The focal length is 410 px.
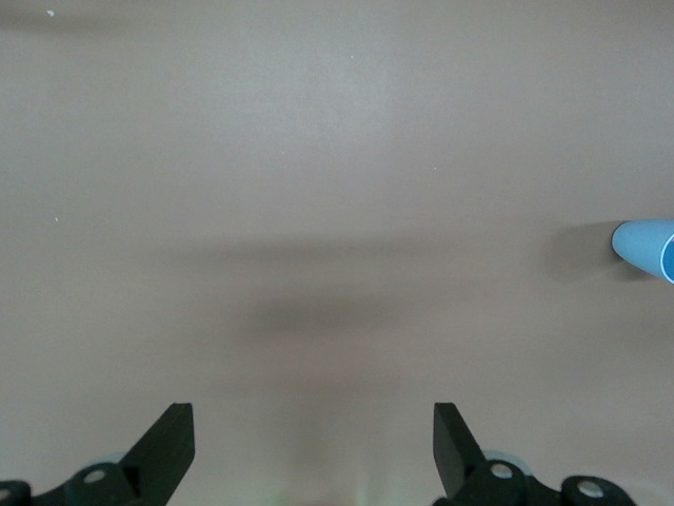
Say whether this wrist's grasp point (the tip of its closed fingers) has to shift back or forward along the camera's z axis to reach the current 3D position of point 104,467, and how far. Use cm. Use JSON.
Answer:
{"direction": "back", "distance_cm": 5.6}

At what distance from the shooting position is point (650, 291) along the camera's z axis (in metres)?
0.609

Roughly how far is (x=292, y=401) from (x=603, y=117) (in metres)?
0.595

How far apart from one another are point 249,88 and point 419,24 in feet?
0.734

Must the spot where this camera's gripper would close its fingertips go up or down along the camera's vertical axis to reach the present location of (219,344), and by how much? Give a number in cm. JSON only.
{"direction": "down", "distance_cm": 6.5}

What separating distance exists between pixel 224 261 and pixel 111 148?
0.666 ft

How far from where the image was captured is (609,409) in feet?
2.173

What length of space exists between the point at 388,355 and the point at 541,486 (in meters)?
0.516

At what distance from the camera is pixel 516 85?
1.708 feet

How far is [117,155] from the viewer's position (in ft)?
1.707

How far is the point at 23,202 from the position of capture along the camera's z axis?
530mm

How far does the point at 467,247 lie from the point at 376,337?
7.31 inches

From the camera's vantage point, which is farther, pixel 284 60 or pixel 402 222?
pixel 402 222

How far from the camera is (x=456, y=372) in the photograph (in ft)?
2.064

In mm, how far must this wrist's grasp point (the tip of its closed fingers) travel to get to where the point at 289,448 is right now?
550

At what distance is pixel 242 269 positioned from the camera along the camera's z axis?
0.569m

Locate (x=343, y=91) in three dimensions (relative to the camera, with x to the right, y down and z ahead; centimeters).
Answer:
(0.4, -20.9, 51.3)

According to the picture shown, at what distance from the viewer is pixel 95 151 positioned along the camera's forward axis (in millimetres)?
518

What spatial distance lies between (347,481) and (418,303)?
0.332 m

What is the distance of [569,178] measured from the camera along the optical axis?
557mm

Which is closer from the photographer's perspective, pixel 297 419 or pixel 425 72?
pixel 425 72

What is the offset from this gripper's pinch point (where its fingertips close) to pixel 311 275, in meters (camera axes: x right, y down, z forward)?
(-0.031, -0.037, 0.412)

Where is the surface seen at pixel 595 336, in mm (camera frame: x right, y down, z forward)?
(394, 122, 625)

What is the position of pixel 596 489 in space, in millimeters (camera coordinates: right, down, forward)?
(59, 53, 93)
